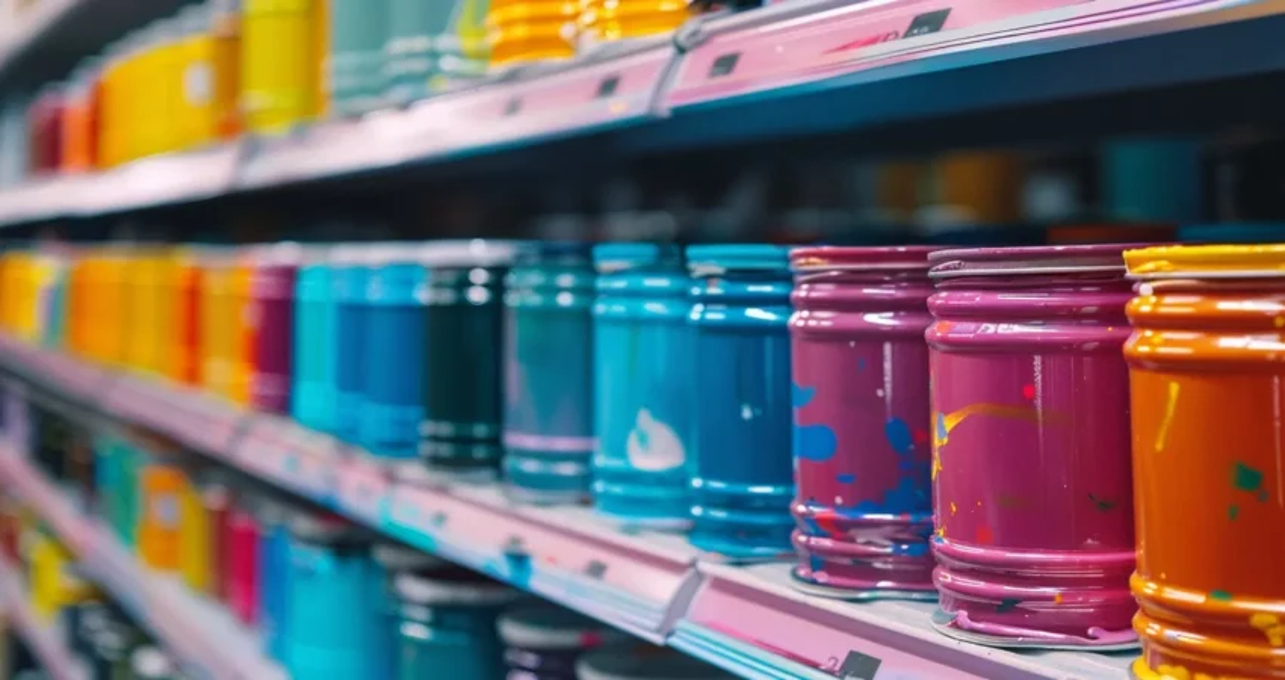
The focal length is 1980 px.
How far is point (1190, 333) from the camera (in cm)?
87.6
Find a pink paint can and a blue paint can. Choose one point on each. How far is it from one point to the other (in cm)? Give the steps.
Pink paint can: at (1033, 445), depth ≈ 96.9 cm
Blue paint can: at (743, 399), depth ≈ 117.8 cm
Difference across the image ≈ 13.3 cm
Depth difference = 117.8 − 96.9 = 20.9 cm
Straight-line distance = √(difference across the image² + depth difference²) = √(13.3² + 20.9²) = 24.8 cm
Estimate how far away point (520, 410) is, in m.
1.421
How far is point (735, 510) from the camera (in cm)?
119.0
